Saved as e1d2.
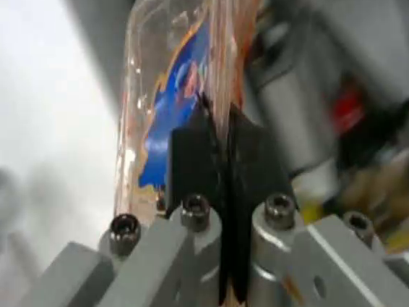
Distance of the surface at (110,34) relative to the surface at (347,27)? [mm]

2185 mm

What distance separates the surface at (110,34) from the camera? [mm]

827 mm

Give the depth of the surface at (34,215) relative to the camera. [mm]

1061 mm

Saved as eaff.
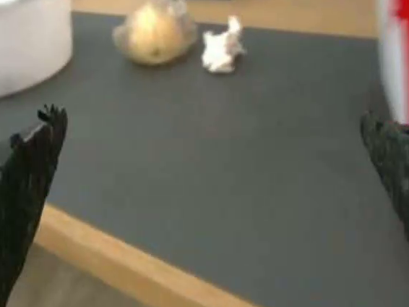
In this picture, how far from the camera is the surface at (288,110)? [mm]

355 mm

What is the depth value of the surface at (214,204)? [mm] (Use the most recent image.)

265 mm

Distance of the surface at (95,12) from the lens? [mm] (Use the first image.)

798 mm

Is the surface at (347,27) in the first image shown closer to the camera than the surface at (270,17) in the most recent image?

No

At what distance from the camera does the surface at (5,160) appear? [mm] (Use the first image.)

1011 mm

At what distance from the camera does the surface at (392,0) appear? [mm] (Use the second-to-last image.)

2434 mm

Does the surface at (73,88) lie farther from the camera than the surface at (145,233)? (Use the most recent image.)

Yes

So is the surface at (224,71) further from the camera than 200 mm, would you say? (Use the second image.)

Yes

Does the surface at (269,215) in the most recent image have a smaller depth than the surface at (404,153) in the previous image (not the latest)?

Yes

